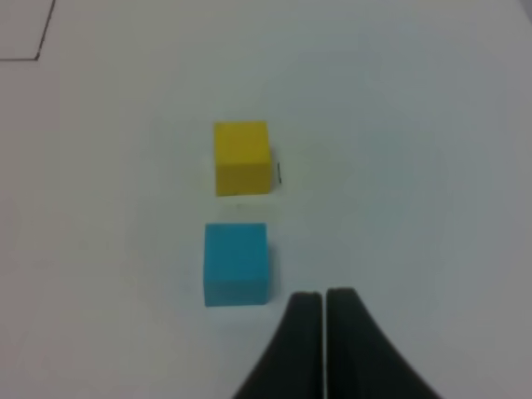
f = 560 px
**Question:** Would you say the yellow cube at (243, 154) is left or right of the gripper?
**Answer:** Pretty sure it's left.

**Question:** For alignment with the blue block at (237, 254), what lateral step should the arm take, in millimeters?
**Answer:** Probably 40 millimeters to the left.

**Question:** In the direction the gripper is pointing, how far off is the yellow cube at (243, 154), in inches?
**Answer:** Around 10.5 inches forward.

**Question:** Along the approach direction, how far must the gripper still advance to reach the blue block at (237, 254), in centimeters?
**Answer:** Approximately 20.0 centimeters.

